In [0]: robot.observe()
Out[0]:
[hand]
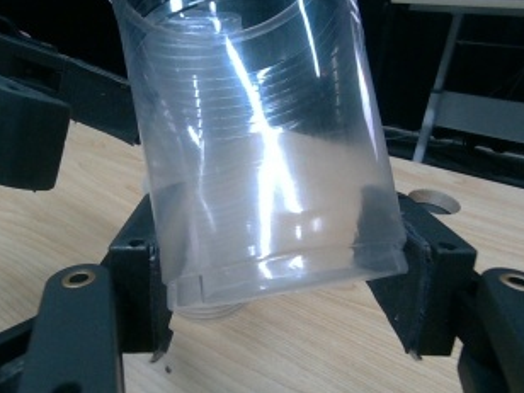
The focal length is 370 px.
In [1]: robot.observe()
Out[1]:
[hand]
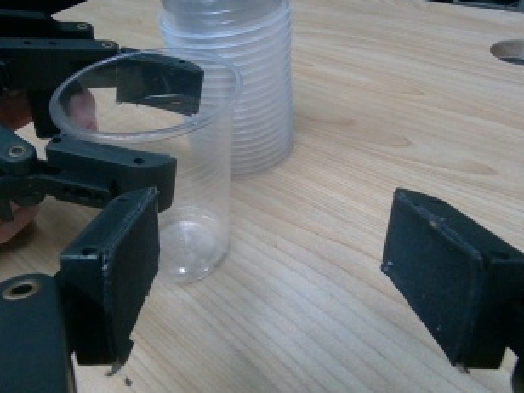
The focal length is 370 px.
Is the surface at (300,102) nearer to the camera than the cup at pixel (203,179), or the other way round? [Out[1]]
The cup at pixel (203,179)
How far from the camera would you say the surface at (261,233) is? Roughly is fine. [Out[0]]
0.07 metres
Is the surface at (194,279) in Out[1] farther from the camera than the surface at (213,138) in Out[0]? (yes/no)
Yes
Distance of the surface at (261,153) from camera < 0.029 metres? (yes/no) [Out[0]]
No
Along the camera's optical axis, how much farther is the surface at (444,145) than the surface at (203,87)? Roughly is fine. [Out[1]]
0.08 metres
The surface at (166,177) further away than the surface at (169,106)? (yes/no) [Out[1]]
No
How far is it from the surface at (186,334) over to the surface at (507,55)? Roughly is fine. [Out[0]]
1.74 metres
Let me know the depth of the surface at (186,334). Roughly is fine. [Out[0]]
0.24 metres
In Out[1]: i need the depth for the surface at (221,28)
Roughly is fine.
0.17 metres
